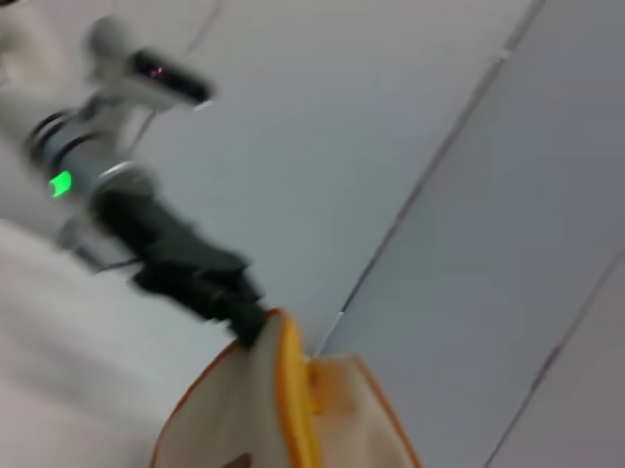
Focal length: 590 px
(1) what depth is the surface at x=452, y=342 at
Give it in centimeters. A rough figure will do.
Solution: 79
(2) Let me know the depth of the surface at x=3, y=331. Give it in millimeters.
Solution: 500
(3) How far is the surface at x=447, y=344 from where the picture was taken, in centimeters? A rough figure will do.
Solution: 80
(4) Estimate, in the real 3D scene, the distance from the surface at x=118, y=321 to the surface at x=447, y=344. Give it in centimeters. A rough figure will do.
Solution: 42
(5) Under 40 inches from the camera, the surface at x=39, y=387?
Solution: yes
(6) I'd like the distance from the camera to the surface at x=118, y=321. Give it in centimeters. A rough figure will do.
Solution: 66
